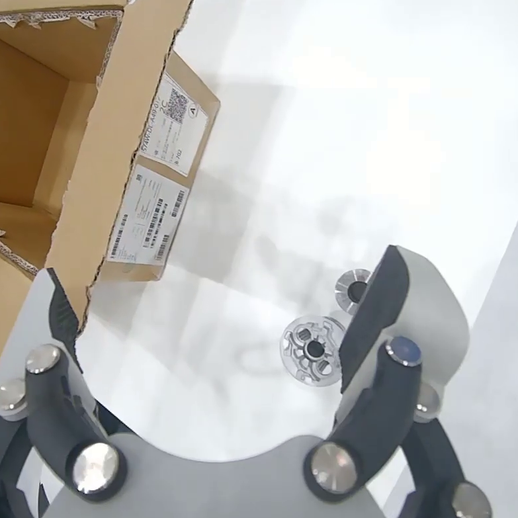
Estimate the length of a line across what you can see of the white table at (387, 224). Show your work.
Actual span ≈ 31.5 cm
Opposite edges: (201, 163), (500, 262)
Span in the image = sqrt((500 - 201)^2 + (262 - 163)^2) = 315 px
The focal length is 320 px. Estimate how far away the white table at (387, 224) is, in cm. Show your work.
Depth = focal length * actual span / span in the image = 320 * 31.5 / 315 = 32.0 cm
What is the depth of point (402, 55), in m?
0.30
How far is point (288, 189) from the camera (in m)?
0.35
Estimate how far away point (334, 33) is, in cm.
33.6
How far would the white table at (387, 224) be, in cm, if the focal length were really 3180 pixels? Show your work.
Depth = focal length * actual span / span in the image = 3180 * 31.5 / 315 = 318.0 cm
